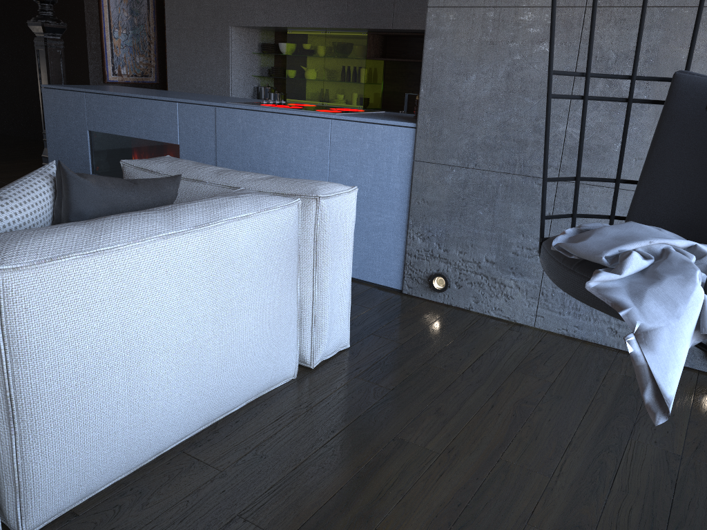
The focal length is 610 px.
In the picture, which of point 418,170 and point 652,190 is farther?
point 418,170

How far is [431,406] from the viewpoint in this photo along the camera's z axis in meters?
2.06

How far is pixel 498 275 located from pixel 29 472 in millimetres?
2036

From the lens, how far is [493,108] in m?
2.63

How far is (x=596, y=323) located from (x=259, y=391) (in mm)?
1469

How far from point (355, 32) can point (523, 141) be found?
12.2 feet

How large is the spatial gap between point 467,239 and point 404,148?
20.8 inches

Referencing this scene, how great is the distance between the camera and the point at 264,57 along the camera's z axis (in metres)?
6.70

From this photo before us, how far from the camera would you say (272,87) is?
258 inches

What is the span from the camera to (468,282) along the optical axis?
2.88 metres

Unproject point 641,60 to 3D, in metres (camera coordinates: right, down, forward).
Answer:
(1.08, -0.78, 2.29)

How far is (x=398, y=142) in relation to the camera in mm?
2919

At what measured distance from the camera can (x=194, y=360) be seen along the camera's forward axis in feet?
5.43

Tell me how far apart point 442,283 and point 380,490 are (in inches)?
56.8

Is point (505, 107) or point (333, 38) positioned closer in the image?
point (505, 107)

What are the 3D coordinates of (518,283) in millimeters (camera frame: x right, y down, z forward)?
(739, 64, 2750)

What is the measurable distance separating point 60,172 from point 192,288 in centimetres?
47

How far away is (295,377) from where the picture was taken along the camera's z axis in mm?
2190

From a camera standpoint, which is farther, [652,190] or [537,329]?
[537,329]

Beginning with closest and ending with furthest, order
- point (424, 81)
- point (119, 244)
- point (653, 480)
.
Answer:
point (119, 244) < point (653, 480) < point (424, 81)

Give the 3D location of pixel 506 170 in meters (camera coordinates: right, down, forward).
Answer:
(0.66, -0.43, 2.66)

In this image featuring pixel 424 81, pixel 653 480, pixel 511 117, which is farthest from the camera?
pixel 424 81

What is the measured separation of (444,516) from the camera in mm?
1547
